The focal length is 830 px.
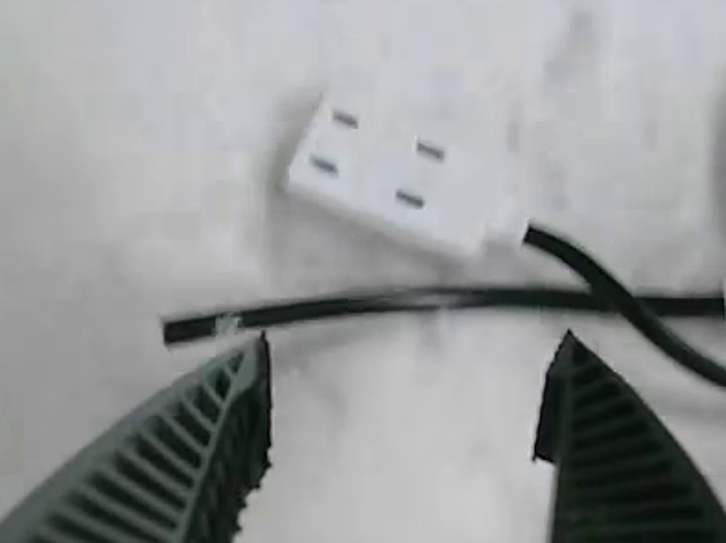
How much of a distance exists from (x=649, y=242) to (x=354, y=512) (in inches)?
3.57

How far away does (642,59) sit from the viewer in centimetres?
20.6

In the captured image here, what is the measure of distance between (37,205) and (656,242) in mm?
158

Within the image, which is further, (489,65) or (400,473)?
(489,65)

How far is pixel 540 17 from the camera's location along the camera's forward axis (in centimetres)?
21.2

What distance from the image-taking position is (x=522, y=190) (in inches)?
7.97

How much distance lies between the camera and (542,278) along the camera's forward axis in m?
0.196

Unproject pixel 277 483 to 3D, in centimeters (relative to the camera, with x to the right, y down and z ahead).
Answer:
(-2.0, 4.8, 19.3)

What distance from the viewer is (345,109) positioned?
193 millimetres

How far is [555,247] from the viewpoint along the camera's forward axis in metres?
0.187

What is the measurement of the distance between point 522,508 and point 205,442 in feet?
0.325

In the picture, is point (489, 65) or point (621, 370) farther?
point (489, 65)

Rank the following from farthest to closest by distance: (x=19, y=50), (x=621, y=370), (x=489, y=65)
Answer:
(x=19, y=50) → (x=489, y=65) → (x=621, y=370)

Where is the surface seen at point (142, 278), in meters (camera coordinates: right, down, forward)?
(-0.056, 0.002, 0.211)

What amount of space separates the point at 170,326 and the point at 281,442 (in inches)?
1.52

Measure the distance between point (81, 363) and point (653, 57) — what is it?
6.32 inches

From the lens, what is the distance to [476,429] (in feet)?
0.623

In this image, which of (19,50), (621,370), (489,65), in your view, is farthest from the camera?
(19,50)

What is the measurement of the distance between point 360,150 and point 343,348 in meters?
0.047

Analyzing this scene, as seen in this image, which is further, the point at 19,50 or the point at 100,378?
the point at 19,50

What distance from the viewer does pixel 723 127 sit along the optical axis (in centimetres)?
19.9

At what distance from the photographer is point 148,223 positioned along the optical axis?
0.215 metres

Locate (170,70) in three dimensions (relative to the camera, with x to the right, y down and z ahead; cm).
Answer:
(-5.3, -5.5, 22.5)
